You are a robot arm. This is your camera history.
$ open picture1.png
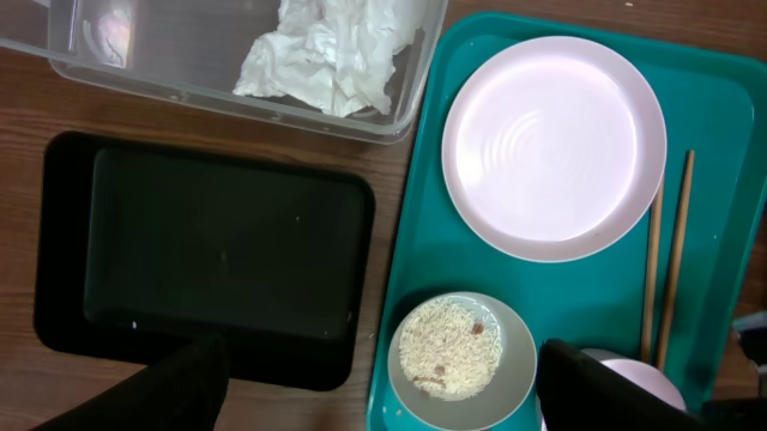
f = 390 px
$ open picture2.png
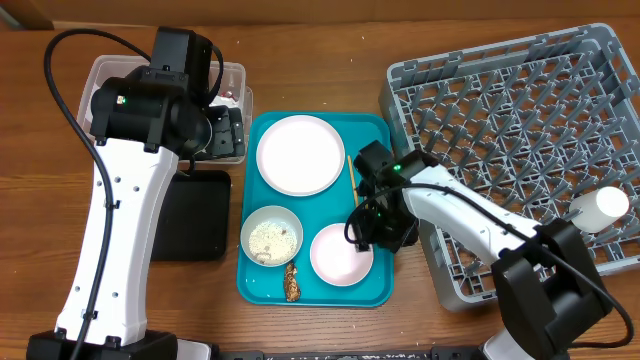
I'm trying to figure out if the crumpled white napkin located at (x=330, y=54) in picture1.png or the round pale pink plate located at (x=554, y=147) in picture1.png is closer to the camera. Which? crumpled white napkin
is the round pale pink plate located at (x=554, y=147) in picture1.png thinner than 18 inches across yes
